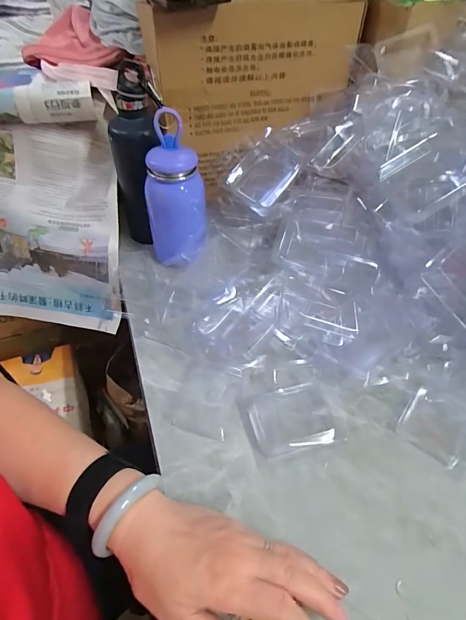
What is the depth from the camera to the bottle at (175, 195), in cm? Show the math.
Edges: (164, 105), (178, 265)
Physical size parallel to the image plane ≈ 20.6 cm
Size in the image = √((178 − 164)² + (265 − 105)²) = 161 px
Focal length ≈ 370 px
Depth = focal length × physical size / size in the image = 370 × 20.6 / 161 = 47.3 cm
